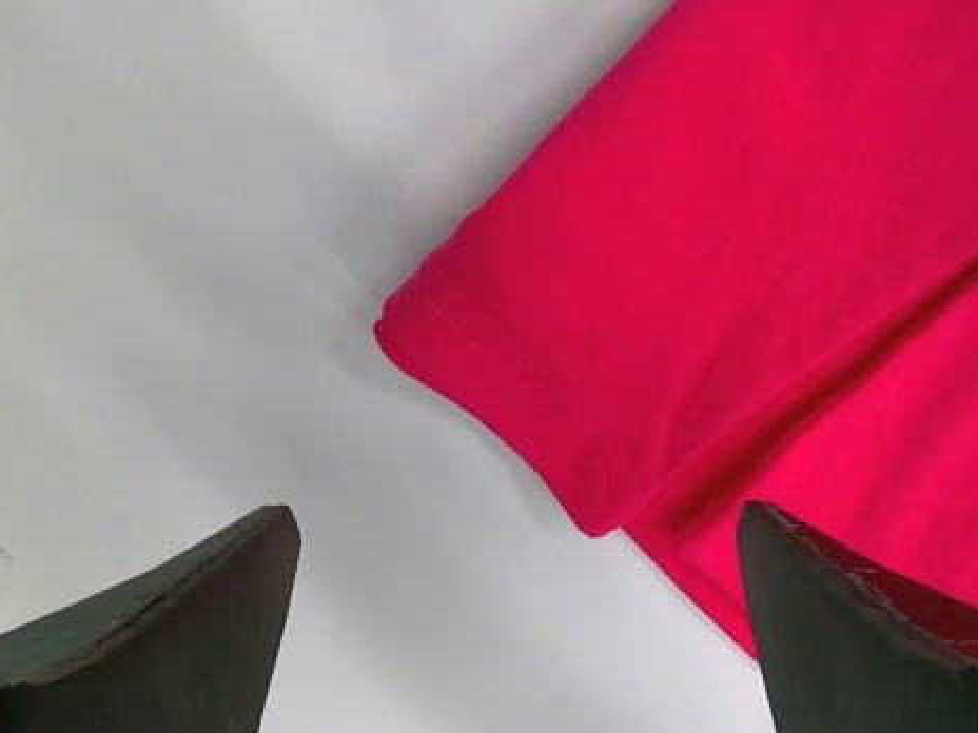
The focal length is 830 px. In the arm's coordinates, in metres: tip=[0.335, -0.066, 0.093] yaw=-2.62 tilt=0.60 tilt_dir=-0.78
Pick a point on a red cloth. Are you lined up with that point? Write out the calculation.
Red cloth: at (842, 262)
Spot straight below the gripper: (570, 402)
Offset right in the image ≈ 0.068 m
Offset up in the image ≈ 0.040 m
Image right, in the arm's axes = (cos(yaw), sin(yaw)) = (cos(-2.62), sin(-2.62)) = (-0.867, -0.498)
Image up, in the arm's axes = (-sin(yaw), cos(yaw)) = (0.498, -0.867)
Move = offset right × image right + offset up × image up = 0.068 × (-0.867, -0.498) + 0.040 × (0.498, -0.867) = (-0.039, -0.069) m
Target = tip + move = (0.335, -0.066) + (-0.039, -0.069) = (0.296, -0.135) m
Distance to move = √((-0.039)² + (-0.069)²) = 0.079 m
Lined up (within 0.02 m)? 0.079 ≥ 0.02, so no
